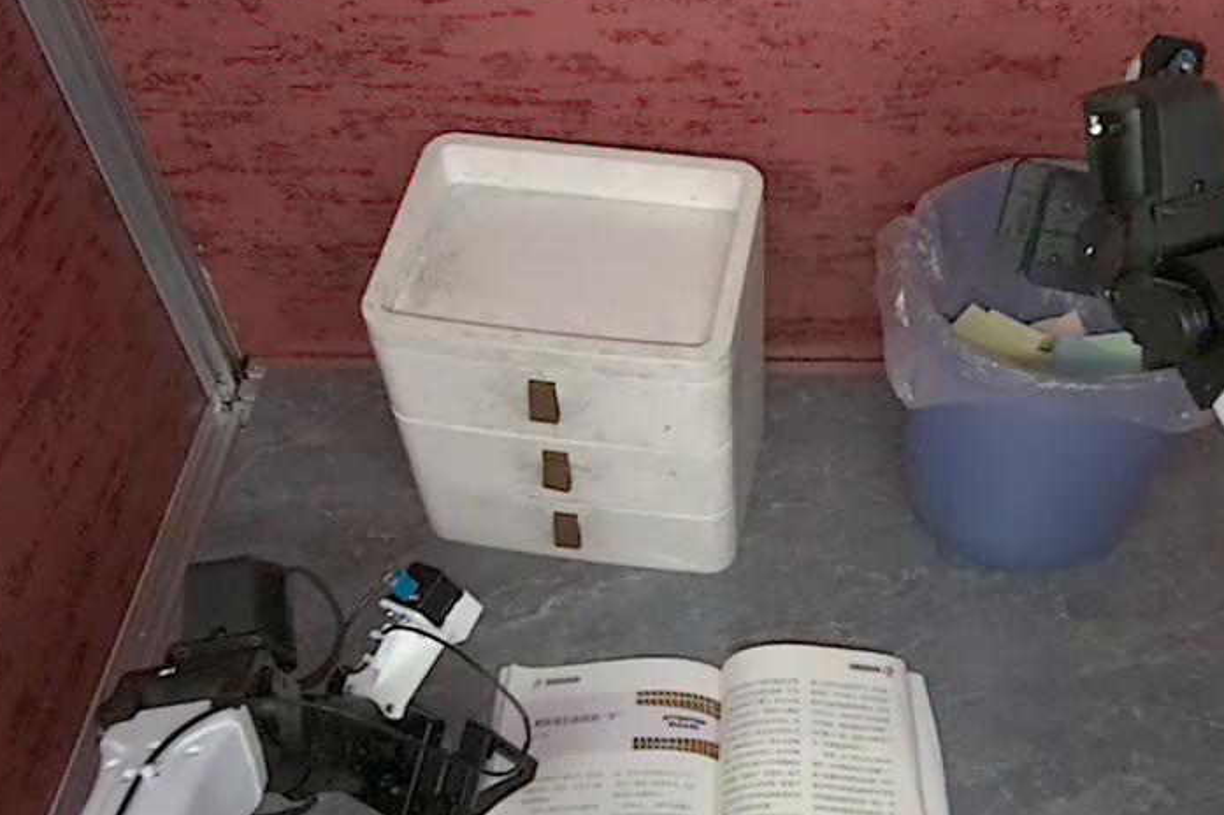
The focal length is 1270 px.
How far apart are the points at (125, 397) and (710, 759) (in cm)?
60.0
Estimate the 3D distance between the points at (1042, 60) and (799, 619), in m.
0.490
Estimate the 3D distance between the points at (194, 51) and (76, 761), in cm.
57.4
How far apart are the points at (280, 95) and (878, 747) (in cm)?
70.9
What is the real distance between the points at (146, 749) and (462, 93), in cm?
63.6
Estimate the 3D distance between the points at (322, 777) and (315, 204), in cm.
58.9
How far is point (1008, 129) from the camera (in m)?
1.057
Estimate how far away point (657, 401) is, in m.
0.924
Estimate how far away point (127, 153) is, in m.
1.052
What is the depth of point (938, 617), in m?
1.061
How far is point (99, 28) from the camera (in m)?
0.995
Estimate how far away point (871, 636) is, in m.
1.040
